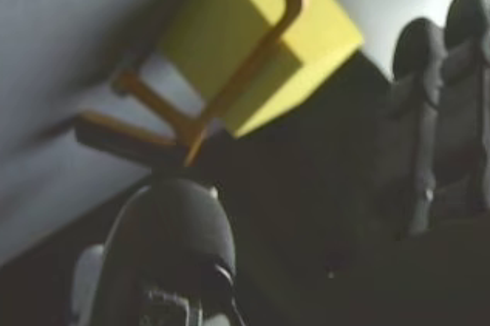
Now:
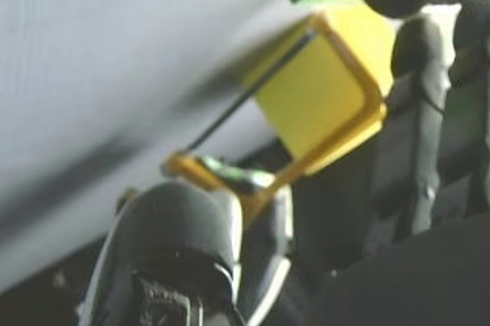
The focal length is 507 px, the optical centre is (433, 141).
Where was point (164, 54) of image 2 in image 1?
[22, 3]
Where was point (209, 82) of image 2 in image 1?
[108, 42]
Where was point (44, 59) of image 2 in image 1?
out of view
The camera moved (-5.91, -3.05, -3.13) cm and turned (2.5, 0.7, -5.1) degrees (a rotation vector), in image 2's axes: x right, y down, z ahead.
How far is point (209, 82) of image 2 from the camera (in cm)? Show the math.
In image 1: (108, 42)
Lens distortion: small
Corrected for the turn = (108, 42) rotated by (-2.5, -0.7, 5.1) degrees = (111, 35)
Parallax in x = 111 - 209 = -98 px
Pixels from centre = 111 - 433 = -322 px
Depth = (focal length · move right - pixels from centre · move ahead) / parallax = (507 · (-5.91) - (-322) · (-3.13)) / (-98) = (-2996.37 - 1007.86) / (-98) = -4004.23 / (-98) = 40.9 cm
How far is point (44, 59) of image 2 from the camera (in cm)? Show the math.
In image 1: out of view, so can't triangulate
Depth ≈ 22.9 cm
